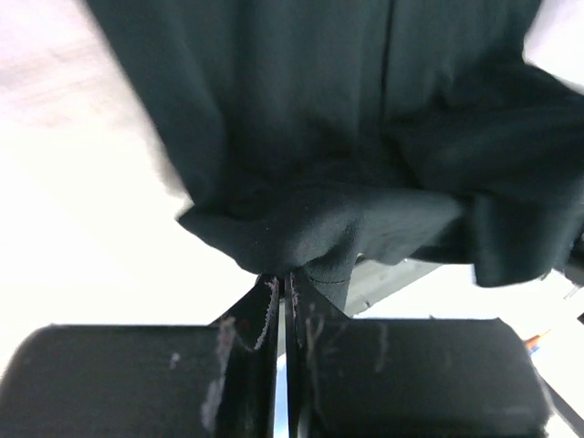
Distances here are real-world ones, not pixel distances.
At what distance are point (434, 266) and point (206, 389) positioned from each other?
45.6 centimetres

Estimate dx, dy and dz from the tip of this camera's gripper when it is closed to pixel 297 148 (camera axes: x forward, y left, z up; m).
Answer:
(0.050, -0.006, 0.059)

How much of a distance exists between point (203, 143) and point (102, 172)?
0.050m

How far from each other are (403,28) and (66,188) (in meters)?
0.188

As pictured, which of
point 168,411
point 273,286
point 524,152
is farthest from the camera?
point 524,152

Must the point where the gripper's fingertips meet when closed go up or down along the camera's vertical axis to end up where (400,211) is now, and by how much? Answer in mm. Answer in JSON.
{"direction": "up", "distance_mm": 23}

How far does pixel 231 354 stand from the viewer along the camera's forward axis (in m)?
0.037

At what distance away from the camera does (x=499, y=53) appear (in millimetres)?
229

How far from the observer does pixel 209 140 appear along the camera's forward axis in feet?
0.573

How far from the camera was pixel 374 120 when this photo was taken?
0.735 feet

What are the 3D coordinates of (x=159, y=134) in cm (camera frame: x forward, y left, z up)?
(16.7, 6.2, 4.0)

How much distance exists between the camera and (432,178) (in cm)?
21.8

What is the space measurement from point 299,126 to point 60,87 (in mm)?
109

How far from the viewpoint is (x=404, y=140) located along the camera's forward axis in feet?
0.736

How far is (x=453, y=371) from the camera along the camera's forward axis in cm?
3.2

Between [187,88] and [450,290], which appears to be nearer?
[187,88]

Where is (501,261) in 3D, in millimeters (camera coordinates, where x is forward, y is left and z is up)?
(210, -123, -24)

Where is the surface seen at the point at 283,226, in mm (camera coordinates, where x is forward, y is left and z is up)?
(142, 4, -2)

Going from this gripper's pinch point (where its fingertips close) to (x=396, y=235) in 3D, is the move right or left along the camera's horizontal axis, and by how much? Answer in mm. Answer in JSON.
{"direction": "right", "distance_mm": 61}

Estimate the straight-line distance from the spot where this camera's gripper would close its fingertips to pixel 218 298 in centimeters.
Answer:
14.9

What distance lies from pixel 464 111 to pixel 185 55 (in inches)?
6.72

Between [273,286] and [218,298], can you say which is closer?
[273,286]

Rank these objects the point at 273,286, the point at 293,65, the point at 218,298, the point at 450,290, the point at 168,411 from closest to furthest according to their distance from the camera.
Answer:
1. the point at 168,411
2. the point at 273,286
3. the point at 293,65
4. the point at 218,298
5. the point at 450,290

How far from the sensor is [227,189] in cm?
19.2

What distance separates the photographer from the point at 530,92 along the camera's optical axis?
0.214 meters

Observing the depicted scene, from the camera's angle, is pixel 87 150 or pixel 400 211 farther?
pixel 400 211

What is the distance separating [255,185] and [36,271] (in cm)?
12.4
